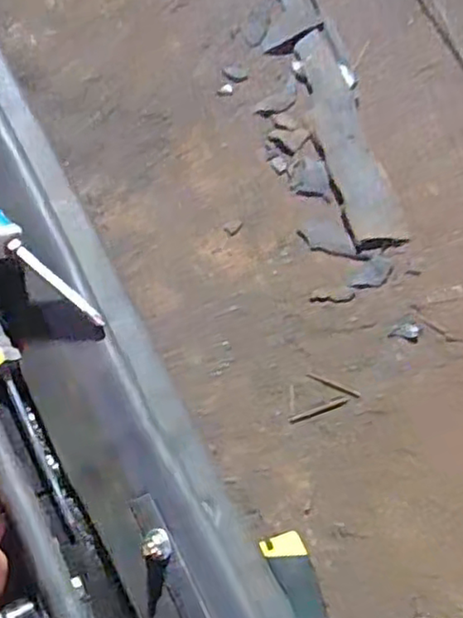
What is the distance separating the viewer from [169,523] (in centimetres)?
33.8

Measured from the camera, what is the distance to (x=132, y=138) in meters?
0.754

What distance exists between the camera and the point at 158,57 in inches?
31.33

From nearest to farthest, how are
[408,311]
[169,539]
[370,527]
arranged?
[169,539] < [370,527] < [408,311]

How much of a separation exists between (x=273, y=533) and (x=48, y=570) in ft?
1.216

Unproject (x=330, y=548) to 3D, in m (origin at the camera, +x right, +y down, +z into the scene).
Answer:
(0.094, 0.228, 0.626)

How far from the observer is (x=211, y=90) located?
2.575 ft

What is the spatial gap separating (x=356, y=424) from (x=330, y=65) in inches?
16.62

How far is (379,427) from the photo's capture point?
675 mm

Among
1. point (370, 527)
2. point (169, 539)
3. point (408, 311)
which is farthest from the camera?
point (408, 311)

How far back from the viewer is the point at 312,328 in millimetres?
702

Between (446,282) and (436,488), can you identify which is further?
(446,282)

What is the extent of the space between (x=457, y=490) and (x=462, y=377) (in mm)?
115

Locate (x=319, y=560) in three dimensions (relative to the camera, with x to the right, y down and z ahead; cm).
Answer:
(8.3, 23.7, 62.0)

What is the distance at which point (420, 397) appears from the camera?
68.7cm

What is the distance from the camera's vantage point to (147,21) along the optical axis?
814 millimetres

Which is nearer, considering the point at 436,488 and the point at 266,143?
the point at 436,488

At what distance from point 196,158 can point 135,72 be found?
5.44 inches

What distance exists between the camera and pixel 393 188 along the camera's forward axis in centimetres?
75.5

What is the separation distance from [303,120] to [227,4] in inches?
7.16

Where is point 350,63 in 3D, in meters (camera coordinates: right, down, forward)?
(0.140, -0.289, 0.803)

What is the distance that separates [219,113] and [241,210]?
12.8 centimetres

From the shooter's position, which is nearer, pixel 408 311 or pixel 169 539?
pixel 169 539
